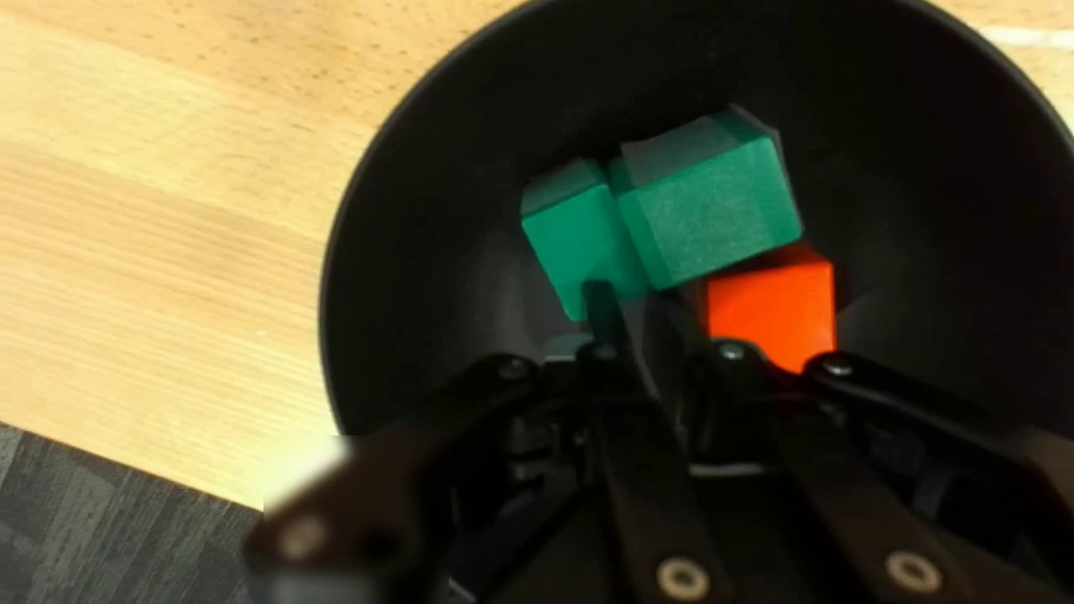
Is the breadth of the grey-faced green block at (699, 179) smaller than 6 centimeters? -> yes
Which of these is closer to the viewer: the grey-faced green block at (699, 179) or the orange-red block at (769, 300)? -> the grey-faced green block
